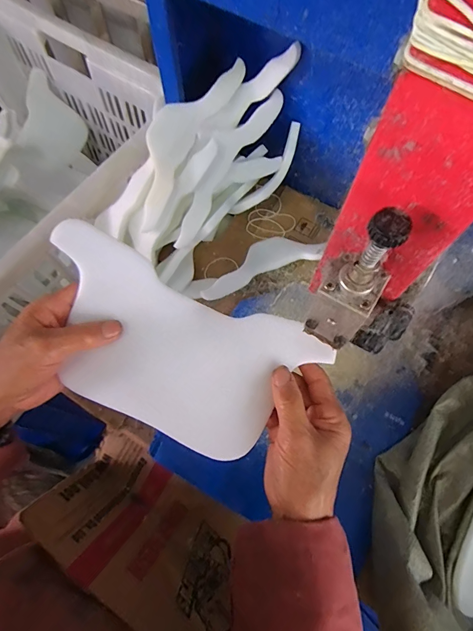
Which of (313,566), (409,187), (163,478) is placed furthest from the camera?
(163,478)

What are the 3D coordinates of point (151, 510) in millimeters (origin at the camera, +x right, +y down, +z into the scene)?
(-120, 275, 505)

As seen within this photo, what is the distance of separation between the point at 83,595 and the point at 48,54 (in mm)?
911

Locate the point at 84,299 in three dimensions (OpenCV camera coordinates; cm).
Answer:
(-13.4, -1.4, 31.5)

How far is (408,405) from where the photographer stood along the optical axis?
0.50 meters

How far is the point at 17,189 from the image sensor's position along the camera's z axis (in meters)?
0.65

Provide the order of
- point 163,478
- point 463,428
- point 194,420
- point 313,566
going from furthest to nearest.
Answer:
point 163,478, point 463,428, point 194,420, point 313,566

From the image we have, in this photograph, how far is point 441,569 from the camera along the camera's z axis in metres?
0.39

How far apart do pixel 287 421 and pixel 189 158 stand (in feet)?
1.20

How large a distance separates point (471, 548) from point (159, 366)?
39.5 cm

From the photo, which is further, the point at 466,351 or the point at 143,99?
the point at 143,99

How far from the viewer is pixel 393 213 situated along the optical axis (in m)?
0.17

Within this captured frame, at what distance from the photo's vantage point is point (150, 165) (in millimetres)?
472

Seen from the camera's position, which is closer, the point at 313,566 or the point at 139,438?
the point at 313,566

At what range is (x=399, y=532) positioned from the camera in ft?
1.25

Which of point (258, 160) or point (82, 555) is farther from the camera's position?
point (258, 160)

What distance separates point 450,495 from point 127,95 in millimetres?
786

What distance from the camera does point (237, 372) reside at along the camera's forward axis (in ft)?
1.05

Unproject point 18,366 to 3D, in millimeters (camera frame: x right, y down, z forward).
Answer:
(-172, 40, 283)

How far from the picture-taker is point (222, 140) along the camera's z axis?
1.619 feet

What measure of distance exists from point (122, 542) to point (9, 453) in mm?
205

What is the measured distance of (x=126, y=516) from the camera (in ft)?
1.56

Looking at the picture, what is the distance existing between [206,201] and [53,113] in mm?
513
